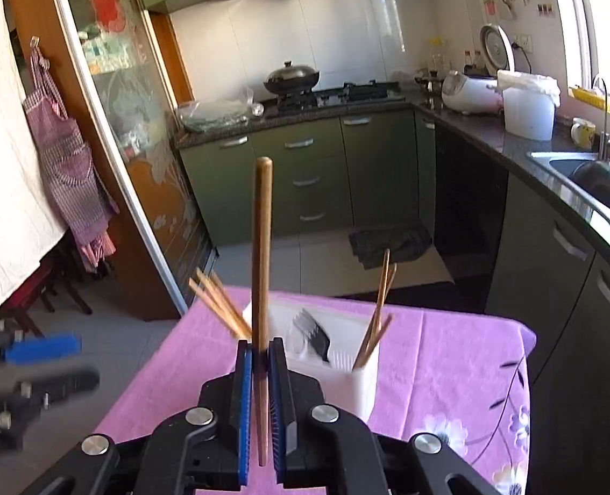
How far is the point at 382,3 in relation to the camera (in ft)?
5.532

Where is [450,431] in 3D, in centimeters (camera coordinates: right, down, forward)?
(18.9, 21.8, 33.5)

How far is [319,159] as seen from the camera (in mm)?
1731

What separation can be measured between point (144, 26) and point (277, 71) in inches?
32.15

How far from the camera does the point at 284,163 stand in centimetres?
174.4

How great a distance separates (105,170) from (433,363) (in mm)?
1323

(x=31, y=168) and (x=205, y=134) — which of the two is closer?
(x=31, y=168)

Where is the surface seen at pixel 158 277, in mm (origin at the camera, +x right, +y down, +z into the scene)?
(-682, 137, 1446)

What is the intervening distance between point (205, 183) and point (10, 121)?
111.2 centimetres

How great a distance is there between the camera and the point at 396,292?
157.0 cm

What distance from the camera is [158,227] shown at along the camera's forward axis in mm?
1414

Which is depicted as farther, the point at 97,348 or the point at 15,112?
the point at 97,348

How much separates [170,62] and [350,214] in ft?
4.759

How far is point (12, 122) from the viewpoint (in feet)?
2.726

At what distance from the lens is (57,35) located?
805 mm

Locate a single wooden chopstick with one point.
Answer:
(261, 262)

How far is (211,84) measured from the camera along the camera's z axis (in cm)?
195.3

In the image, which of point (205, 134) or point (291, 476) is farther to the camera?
point (205, 134)
